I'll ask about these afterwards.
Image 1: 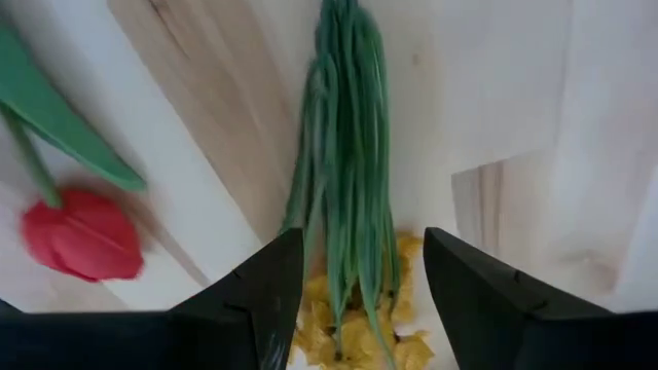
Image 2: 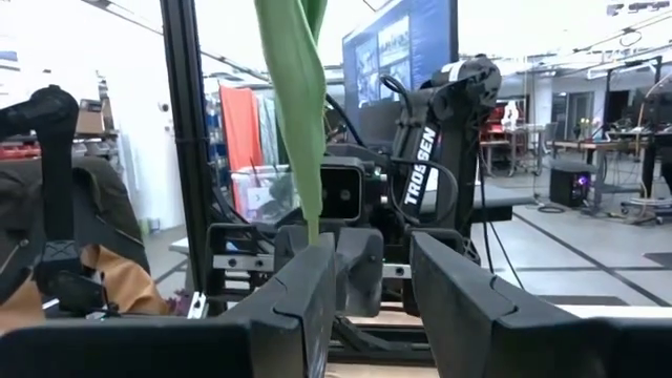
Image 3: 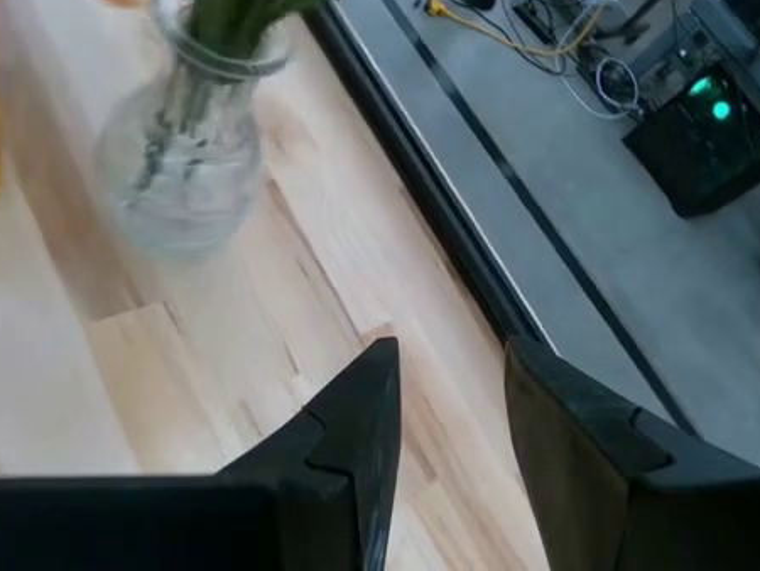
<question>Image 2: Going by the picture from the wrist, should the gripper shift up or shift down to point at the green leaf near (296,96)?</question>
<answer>up</answer>
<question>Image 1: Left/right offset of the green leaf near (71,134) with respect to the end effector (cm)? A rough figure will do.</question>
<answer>left: 10</answer>
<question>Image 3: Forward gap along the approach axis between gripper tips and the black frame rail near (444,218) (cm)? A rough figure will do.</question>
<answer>28</answer>
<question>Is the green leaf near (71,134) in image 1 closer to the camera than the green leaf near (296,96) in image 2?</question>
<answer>No</answer>
